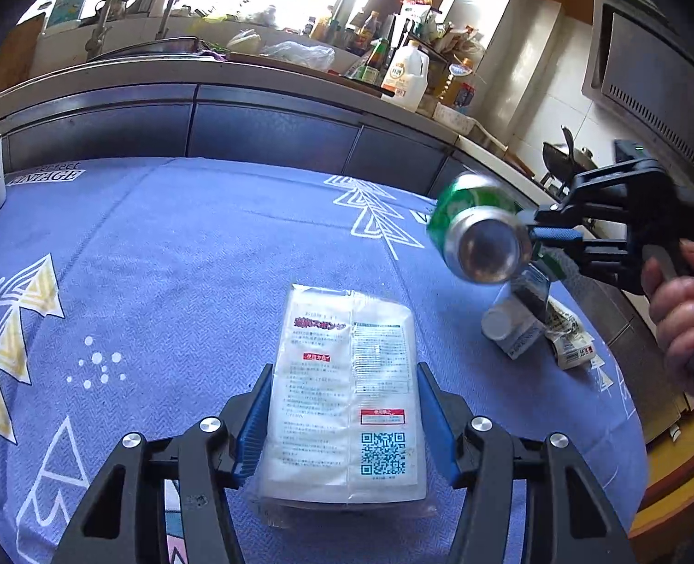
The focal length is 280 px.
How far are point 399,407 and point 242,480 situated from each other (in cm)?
6.2

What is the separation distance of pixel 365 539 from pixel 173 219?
0.255 m

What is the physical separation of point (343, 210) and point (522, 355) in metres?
0.238

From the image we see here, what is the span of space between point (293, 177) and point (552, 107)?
130.4 centimetres

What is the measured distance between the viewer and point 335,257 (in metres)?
0.232

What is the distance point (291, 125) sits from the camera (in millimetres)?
506

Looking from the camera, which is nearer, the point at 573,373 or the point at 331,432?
the point at 331,432

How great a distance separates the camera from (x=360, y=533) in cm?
8.9

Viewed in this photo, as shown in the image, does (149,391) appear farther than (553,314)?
No

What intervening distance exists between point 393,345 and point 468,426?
5.1cm

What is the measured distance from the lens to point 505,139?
103.6 cm

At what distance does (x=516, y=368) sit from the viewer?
20.9cm

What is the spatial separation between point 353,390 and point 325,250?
0.153 metres

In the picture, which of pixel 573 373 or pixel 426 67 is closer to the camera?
pixel 573 373

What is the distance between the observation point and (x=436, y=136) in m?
0.730

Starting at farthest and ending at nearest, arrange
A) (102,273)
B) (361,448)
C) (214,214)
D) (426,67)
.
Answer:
(426,67) → (214,214) → (102,273) → (361,448)

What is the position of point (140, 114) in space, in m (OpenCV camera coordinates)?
(-0.339, -0.286, 0.313)

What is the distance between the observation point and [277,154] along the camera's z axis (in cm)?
54.0

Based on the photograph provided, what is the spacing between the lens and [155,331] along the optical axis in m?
0.128

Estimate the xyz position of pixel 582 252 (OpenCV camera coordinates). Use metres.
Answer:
(0.206, -0.029, 0.183)

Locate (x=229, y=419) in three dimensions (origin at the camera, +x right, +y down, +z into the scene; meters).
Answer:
(-0.036, 0.042, 0.075)

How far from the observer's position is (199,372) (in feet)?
0.404

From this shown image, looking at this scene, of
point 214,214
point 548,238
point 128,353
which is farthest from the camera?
point 214,214
